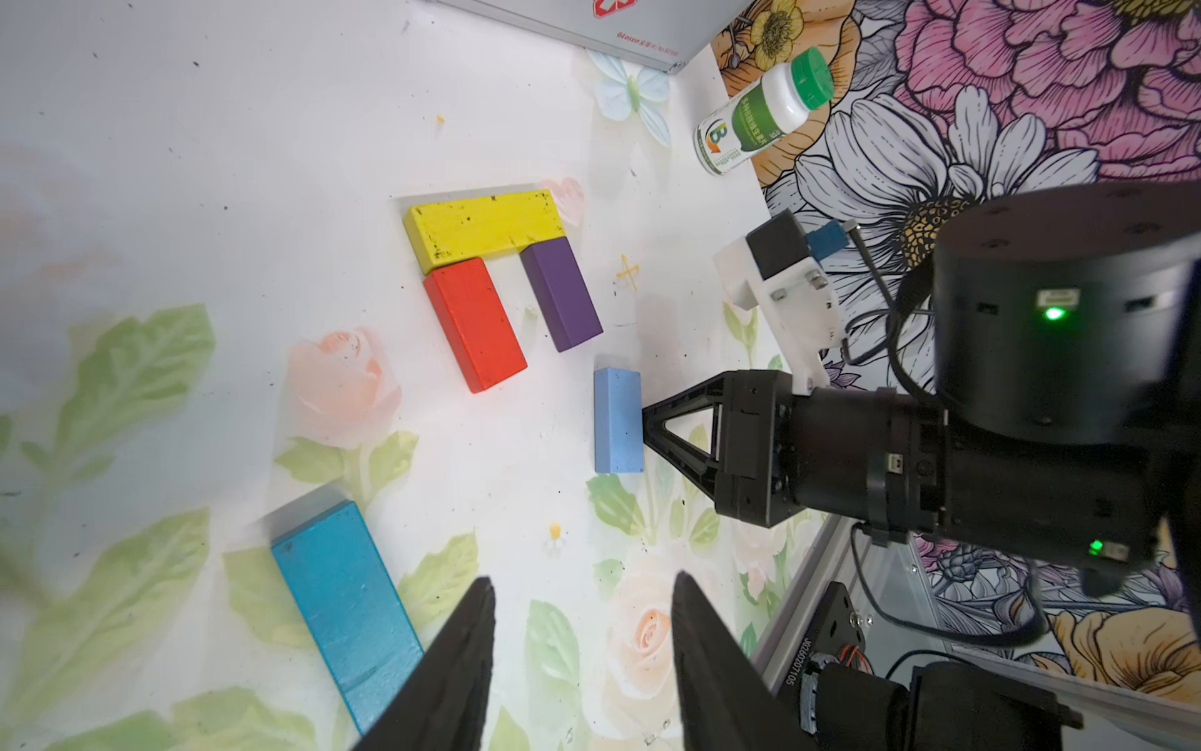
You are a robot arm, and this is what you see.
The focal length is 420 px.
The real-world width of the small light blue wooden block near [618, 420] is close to 32 mm.
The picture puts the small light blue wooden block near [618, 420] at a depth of 262 mm.
